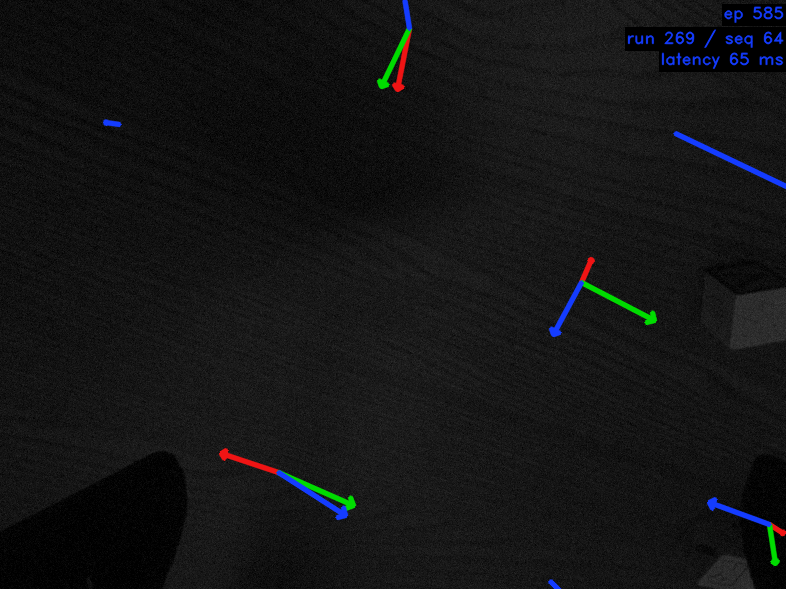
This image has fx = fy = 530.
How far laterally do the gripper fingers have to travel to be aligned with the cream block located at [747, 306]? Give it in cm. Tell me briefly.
Looks like 13.7 cm to the right.

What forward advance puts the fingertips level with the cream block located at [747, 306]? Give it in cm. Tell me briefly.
15.0 cm forward.

